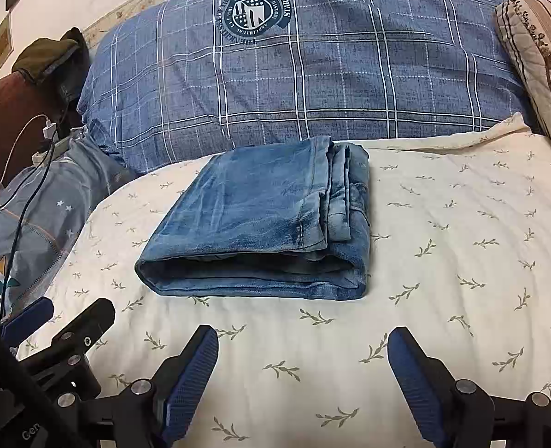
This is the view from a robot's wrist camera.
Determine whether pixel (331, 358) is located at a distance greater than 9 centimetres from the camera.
yep
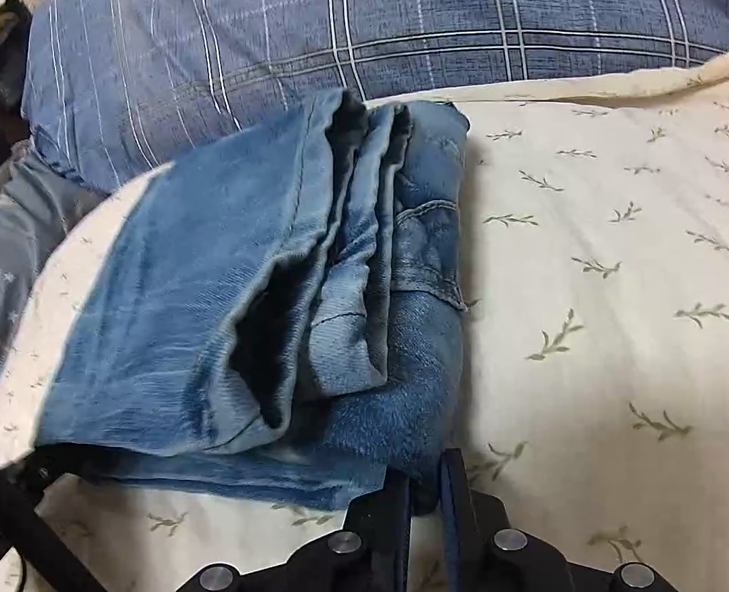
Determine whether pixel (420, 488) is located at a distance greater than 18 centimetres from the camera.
nope
